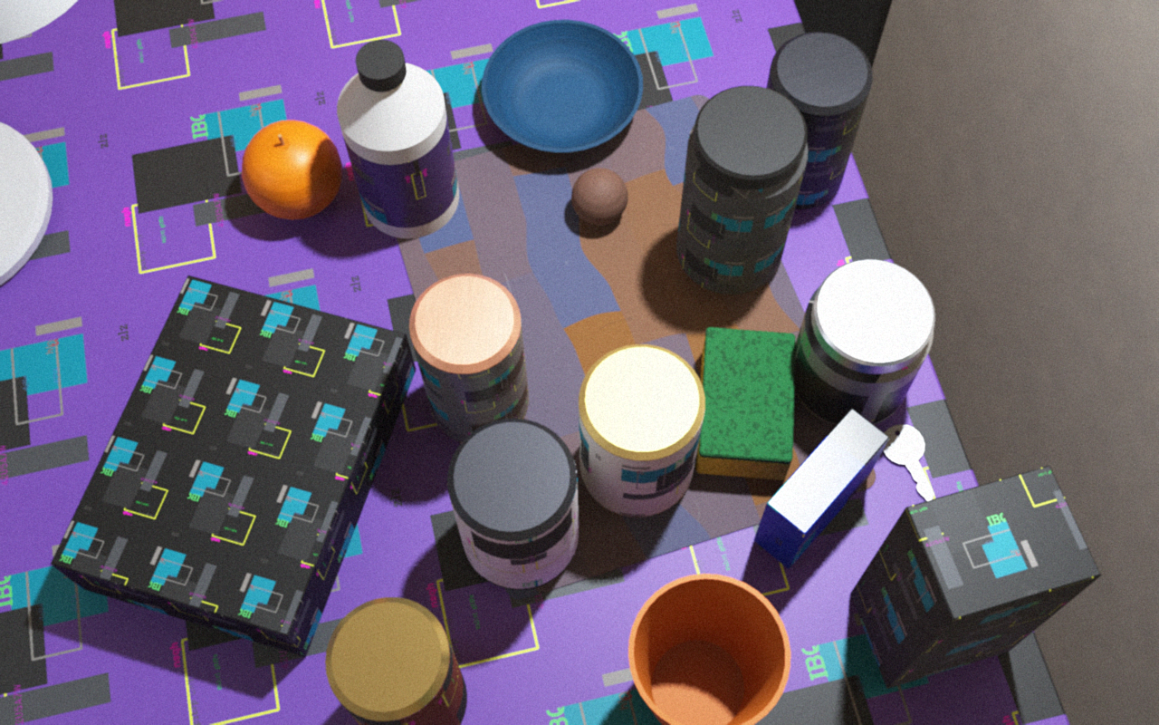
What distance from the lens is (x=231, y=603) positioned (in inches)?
31.40

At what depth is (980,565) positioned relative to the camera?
0.69 meters

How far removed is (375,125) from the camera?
85.6cm

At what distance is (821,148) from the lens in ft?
2.95

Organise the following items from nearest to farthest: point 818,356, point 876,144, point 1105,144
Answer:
point 818,356 < point 1105,144 < point 876,144

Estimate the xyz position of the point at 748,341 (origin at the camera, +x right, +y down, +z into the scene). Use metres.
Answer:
(0.110, -0.014, 0.888)

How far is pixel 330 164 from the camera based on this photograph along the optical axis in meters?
0.94

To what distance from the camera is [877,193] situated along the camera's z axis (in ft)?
6.09

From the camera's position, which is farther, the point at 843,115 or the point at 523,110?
the point at 523,110

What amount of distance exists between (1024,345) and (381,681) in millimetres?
995

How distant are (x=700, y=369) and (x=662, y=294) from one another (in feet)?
0.20

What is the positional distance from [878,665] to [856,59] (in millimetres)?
384

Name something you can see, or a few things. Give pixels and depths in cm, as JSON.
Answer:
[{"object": "bottle", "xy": [398, 143], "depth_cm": 86.2}, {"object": "box", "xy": [819, 488], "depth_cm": 80.6}]

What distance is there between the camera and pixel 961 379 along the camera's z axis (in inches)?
66.92

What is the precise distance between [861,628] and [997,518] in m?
0.17

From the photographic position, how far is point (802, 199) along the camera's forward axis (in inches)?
37.66

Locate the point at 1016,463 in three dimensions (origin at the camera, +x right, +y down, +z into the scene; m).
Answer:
(0.509, 0.118, 1.584)
